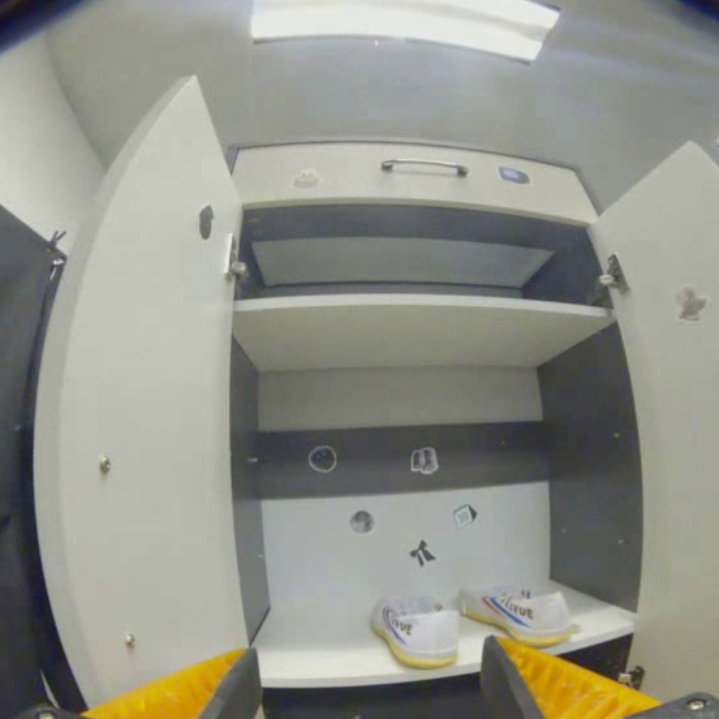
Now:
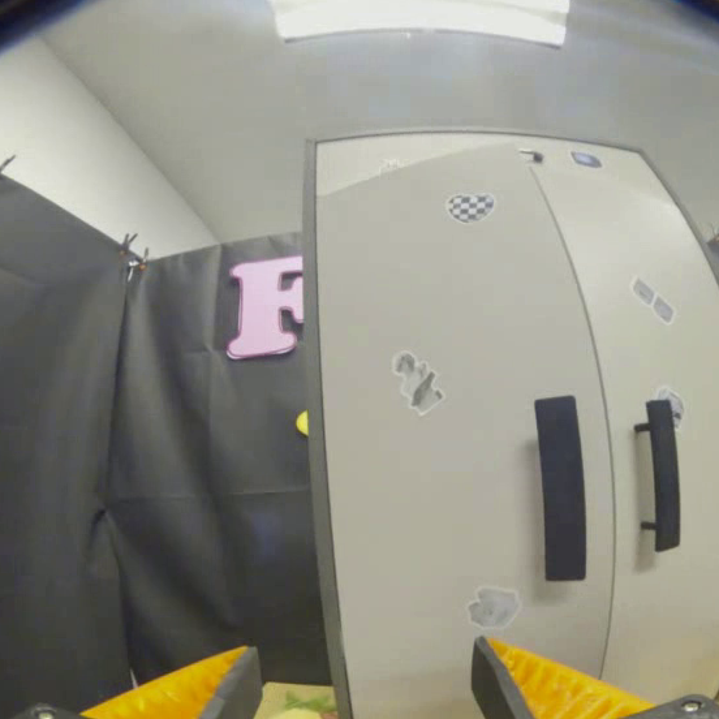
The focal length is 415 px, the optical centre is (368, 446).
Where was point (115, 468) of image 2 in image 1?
[22, 473]
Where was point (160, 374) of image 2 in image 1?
hidden
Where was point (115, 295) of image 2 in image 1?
[35, 293]
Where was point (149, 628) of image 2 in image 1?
[57, 639]
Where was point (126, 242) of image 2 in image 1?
[54, 240]
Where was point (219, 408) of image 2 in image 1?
hidden
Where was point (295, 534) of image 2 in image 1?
hidden
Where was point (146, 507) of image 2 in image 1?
hidden
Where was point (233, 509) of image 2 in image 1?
hidden
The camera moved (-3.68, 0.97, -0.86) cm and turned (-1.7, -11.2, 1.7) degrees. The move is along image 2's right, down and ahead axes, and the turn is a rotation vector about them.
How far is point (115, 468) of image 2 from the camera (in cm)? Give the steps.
In image 1: (22, 473)
Lens distortion: too large to triangulate
Depth by eye ≈ 90.1 cm
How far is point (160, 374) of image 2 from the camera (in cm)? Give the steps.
In image 1: hidden, so can't triangulate
Depth by eye ≈ 97.9 cm
